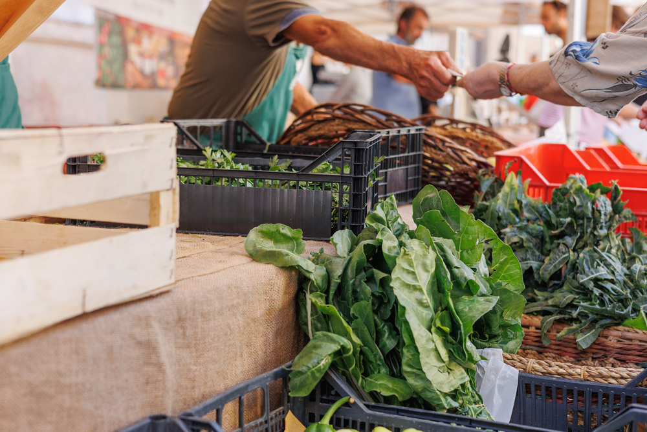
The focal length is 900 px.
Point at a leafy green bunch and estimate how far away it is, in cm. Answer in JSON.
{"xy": [404, 302], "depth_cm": 131.4}
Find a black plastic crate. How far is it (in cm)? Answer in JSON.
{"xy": [253, 144], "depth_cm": 205.8}
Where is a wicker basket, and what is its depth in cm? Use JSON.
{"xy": [439, 144], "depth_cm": 206.5}
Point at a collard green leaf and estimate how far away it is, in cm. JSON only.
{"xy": [422, 313], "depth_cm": 132.7}
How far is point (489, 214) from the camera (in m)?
1.817
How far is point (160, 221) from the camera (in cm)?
122.9
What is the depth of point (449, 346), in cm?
134.6
